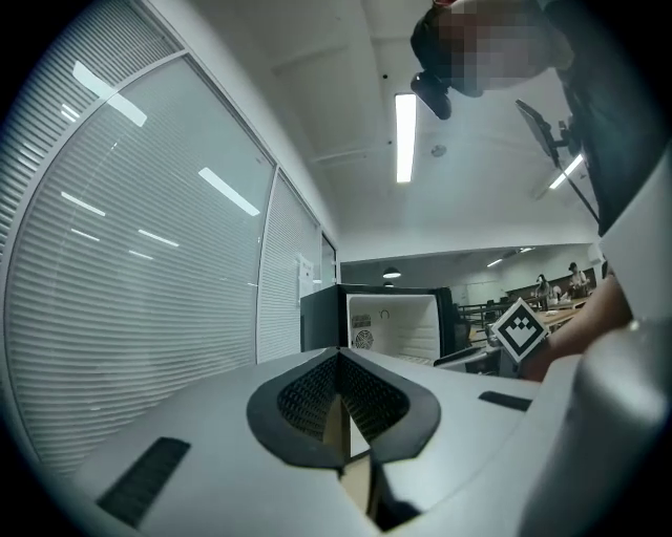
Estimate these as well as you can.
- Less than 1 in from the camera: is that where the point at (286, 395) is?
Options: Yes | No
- No
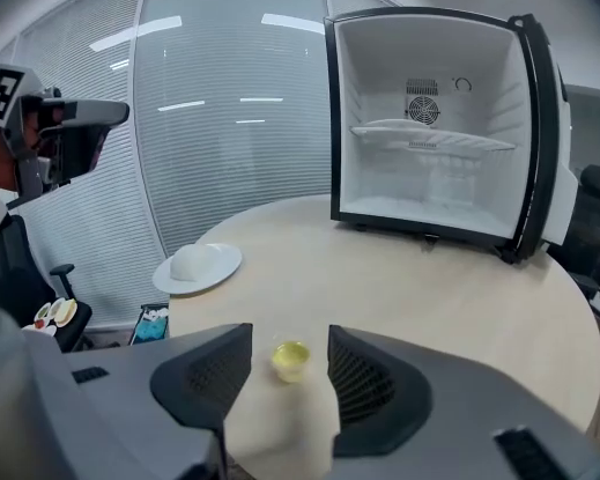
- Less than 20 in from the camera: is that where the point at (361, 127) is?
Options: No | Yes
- Yes
